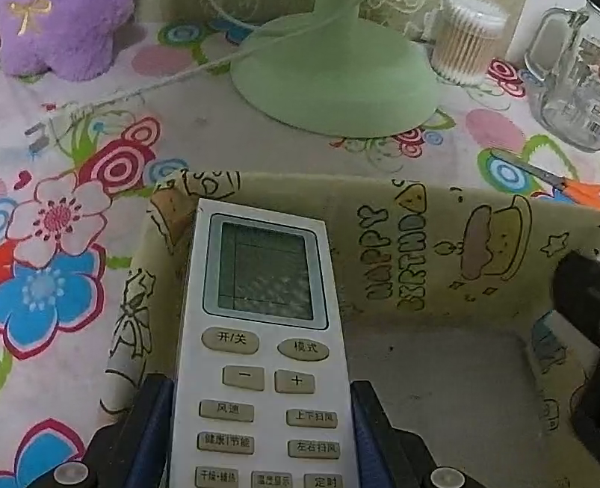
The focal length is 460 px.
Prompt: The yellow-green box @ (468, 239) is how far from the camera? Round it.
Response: Its depth is about 17 cm.

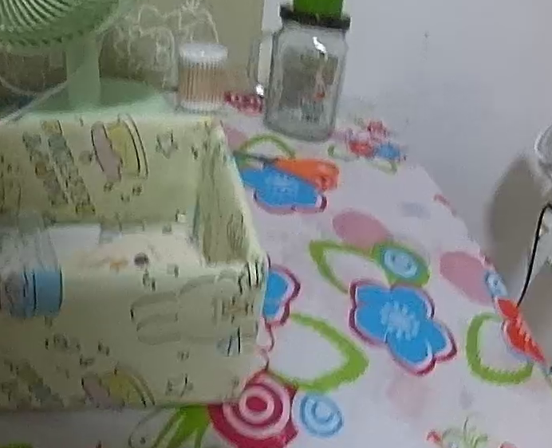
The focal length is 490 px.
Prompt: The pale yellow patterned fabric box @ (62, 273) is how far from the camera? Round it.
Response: Its depth is about 17 cm.

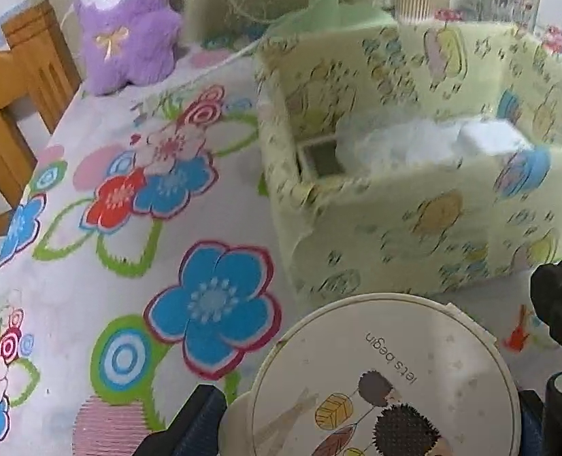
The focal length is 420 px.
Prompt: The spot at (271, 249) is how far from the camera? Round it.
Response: Its depth is about 27 cm.

